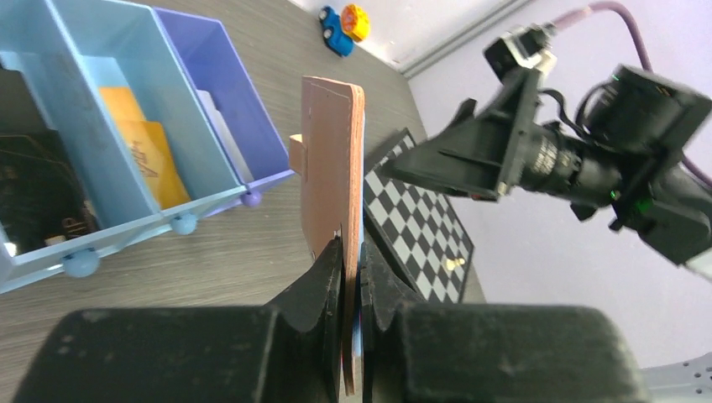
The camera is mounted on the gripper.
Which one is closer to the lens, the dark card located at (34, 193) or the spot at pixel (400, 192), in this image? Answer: The dark card located at (34, 193) is closer.
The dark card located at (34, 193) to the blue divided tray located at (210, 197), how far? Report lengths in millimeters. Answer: Roughly 104mm.
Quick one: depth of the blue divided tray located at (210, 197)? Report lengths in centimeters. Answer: Looks like 26.1cm.
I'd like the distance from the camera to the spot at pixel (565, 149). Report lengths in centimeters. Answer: About 29.9cm.
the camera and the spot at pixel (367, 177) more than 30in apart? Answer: no
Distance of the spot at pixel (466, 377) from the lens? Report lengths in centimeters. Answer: Around 3.0cm.
